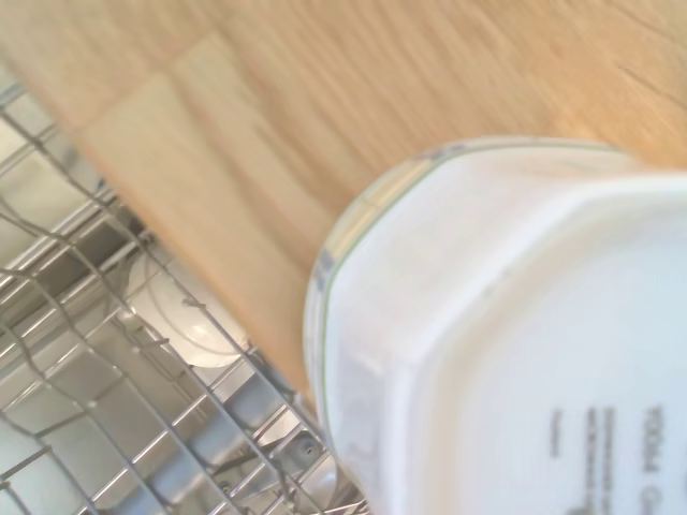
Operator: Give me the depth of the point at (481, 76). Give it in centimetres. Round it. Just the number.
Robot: 17
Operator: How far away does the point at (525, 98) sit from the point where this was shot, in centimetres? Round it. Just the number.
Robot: 17
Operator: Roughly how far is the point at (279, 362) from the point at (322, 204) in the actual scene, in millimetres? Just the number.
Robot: 39
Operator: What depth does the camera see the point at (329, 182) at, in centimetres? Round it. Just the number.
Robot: 16
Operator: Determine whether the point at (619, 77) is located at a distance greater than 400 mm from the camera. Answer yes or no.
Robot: no
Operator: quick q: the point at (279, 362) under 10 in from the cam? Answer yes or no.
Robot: yes
